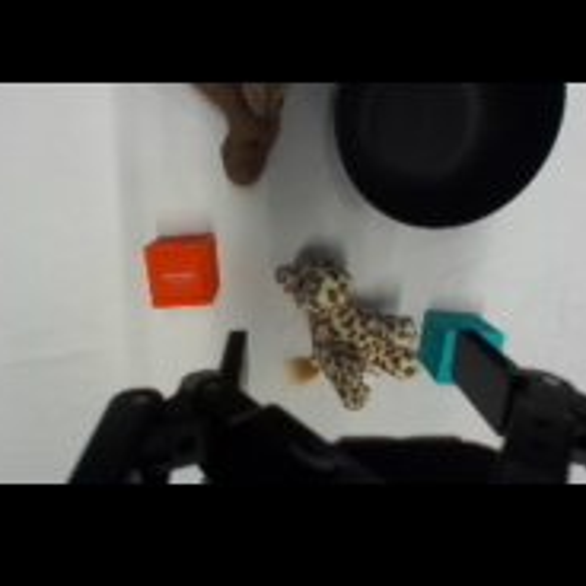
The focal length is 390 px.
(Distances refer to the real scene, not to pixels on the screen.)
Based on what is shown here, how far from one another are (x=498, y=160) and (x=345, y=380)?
0.777 ft

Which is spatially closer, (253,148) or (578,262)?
(253,148)

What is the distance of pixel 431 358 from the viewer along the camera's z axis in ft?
1.268

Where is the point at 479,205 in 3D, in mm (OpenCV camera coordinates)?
(160, -76, 334)

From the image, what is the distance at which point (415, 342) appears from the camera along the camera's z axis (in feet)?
1.360

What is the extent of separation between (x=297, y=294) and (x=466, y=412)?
253 millimetres

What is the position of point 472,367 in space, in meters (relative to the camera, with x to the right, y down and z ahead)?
(0.063, 0.026, 0.137)

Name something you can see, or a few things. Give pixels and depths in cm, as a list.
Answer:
- red cube (183, 269): 33.4 cm
- teal cube (444, 342): 36.3 cm
- spotted plush toy (345, 329): 35.7 cm
- brown plush toy (250, 125): 30.9 cm
- empty black bowl (447, 151): 36.2 cm

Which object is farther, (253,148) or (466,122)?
(466,122)

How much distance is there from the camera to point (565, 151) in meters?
0.367

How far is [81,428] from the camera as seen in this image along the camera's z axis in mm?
438

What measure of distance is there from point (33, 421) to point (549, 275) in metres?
0.584

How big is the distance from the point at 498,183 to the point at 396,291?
0.134 metres

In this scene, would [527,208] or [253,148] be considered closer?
[253,148]

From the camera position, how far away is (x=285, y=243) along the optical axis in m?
0.383

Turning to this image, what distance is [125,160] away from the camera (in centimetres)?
35.4

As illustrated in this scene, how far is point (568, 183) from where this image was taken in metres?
0.376

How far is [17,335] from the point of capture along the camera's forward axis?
1.318 ft
